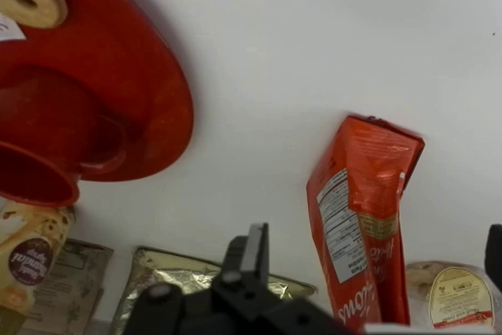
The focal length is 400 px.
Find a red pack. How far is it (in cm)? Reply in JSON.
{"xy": [363, 169], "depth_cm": 30.3}
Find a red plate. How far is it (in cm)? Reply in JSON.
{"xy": [106, 47], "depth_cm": 28.9}
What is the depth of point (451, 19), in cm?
25.0
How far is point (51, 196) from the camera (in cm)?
33.5
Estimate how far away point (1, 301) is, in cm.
40.5
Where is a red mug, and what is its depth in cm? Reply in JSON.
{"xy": [44, 138], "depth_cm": 28.2}
